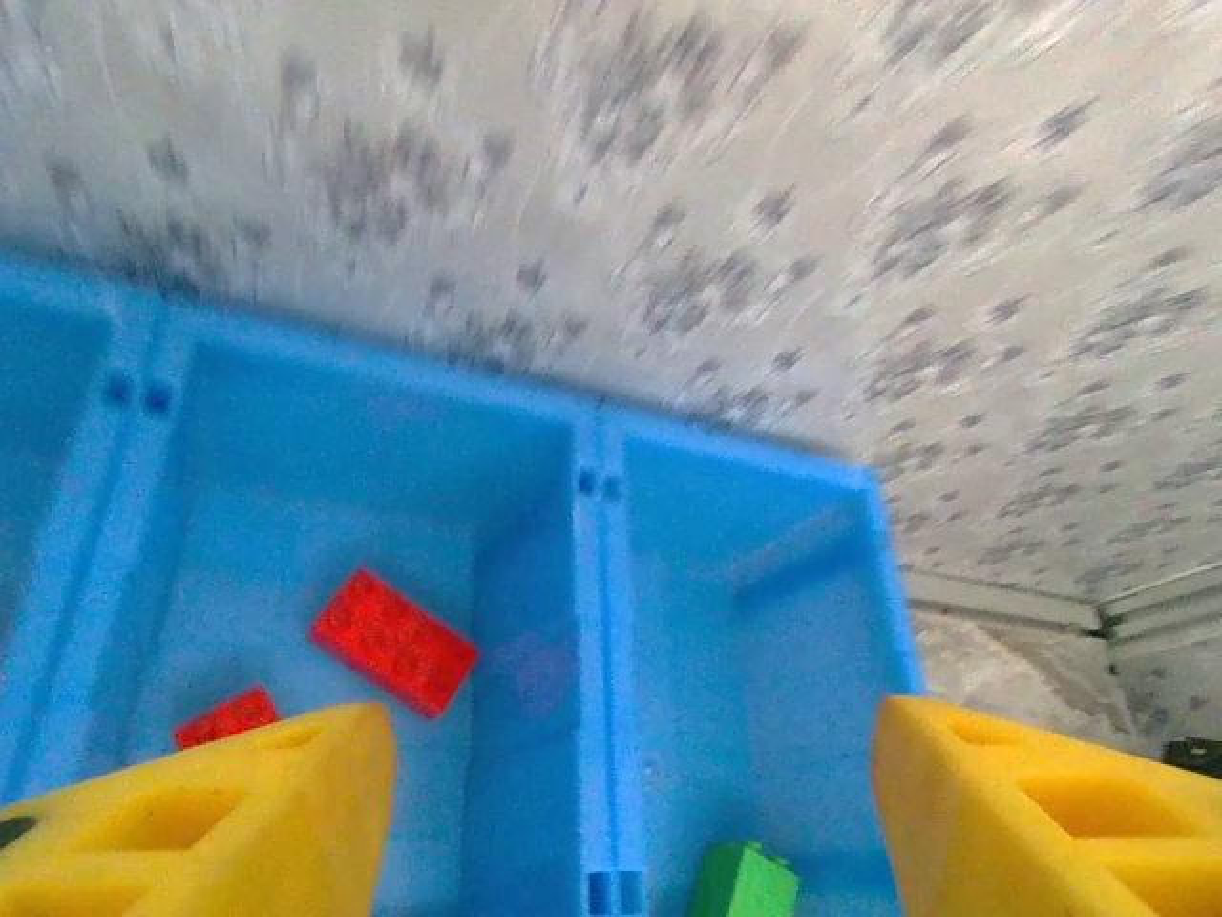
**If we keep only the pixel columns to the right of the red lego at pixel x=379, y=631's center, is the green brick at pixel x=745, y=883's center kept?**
yes

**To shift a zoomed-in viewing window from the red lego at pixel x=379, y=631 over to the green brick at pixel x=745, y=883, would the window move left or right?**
right

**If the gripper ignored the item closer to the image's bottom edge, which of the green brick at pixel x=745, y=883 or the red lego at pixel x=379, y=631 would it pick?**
the red lego

